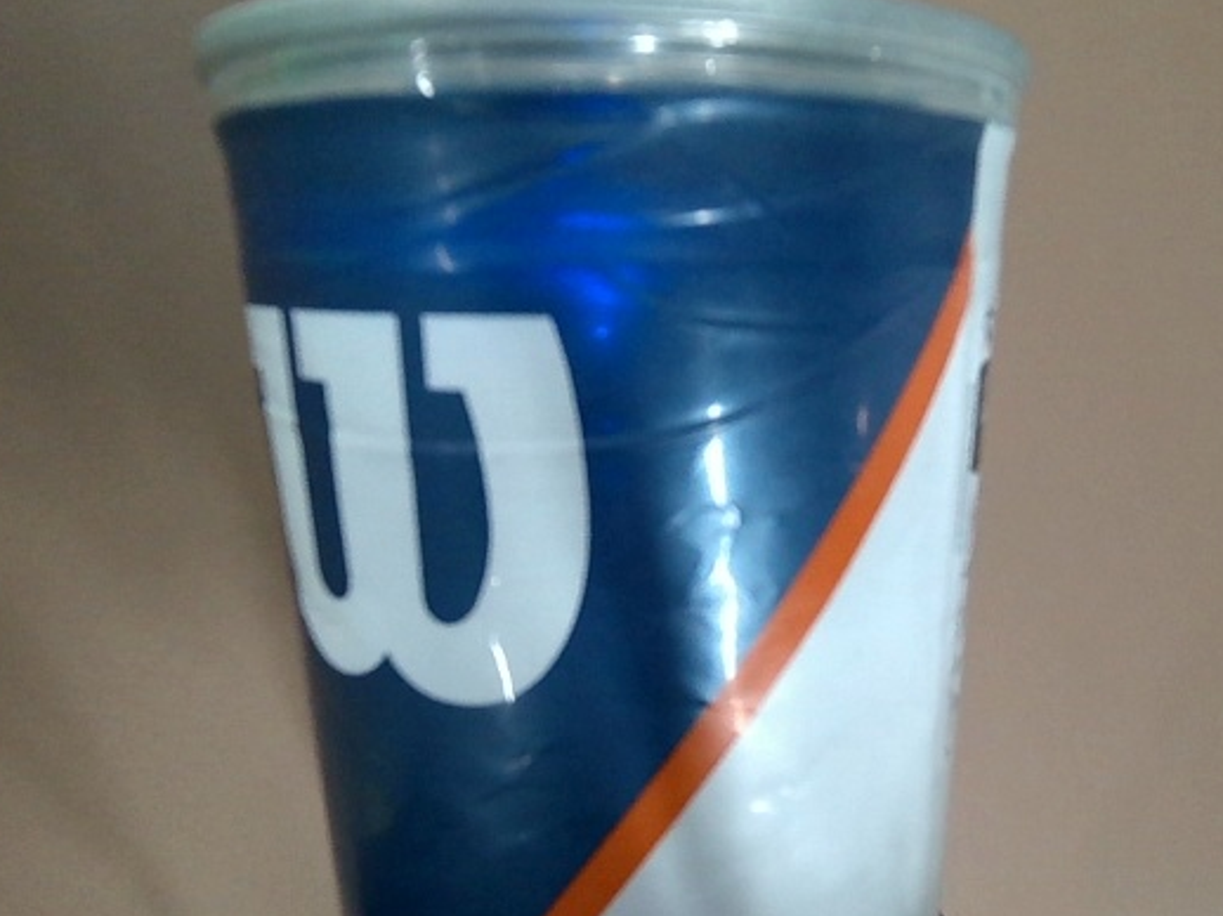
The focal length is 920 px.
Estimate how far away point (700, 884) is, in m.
0.086
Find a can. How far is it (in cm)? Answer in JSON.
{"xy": [650, 572], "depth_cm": 7.9}
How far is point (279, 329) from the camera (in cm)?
8.0
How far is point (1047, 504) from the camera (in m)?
0.296
